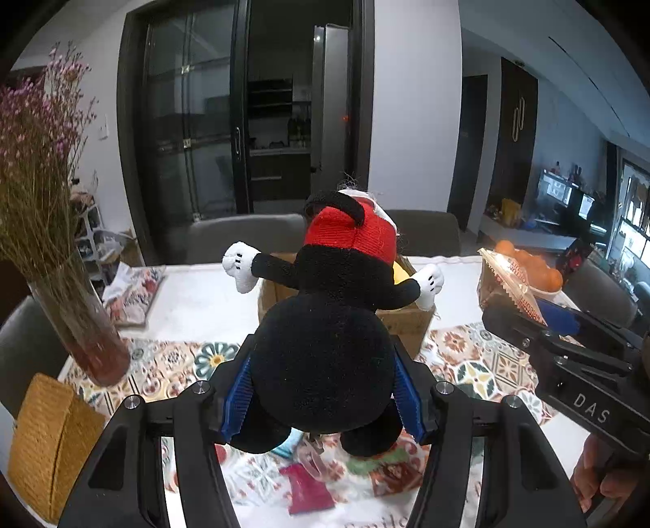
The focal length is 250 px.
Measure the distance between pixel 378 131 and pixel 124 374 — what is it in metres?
1.51

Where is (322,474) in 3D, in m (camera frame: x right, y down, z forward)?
(0.001, 0.259, 0.251)

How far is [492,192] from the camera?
7.386 feet

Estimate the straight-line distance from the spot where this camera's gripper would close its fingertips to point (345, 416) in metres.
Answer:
0.05

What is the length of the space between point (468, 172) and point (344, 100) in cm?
213.5

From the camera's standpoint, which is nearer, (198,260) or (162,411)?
(162,411)

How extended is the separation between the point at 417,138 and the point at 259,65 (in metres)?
2.72

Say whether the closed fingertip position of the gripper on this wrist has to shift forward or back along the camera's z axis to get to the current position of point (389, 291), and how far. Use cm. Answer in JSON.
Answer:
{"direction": "back", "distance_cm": 2.1}

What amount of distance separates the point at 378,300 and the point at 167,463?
37.7 cm

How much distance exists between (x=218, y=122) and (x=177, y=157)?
1.158ft

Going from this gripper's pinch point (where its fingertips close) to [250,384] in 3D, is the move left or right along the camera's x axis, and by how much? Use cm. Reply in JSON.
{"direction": "left", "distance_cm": 2.8}

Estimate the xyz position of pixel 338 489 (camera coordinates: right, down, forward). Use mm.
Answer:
(20, 272, 232)

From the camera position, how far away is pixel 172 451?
9.77 inches

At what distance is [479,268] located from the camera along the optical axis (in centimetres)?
69.0

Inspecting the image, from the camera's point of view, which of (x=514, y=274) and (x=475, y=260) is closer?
(x=514, y=274)

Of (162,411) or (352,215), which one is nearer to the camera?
(162,411)

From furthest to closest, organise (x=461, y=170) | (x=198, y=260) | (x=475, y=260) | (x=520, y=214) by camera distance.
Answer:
(x=461, y=170)
(x=520, y=214)
(x=475, y=260)
(x=198, y=260)

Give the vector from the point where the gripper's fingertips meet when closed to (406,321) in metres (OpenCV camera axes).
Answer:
(0.110, 0.024, 0.176)

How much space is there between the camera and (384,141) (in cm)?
125.8

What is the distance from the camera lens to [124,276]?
49.2 centimetres

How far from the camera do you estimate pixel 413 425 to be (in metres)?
0.07

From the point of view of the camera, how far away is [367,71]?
3.325ft

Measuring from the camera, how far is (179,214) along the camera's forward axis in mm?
1486

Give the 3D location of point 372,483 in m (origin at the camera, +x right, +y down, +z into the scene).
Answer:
(0.066, 0.270, 0.238)

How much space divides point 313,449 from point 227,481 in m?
0.13

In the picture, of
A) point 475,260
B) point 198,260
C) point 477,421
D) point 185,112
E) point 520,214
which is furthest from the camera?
point 520,214

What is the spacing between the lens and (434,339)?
1.493 ft
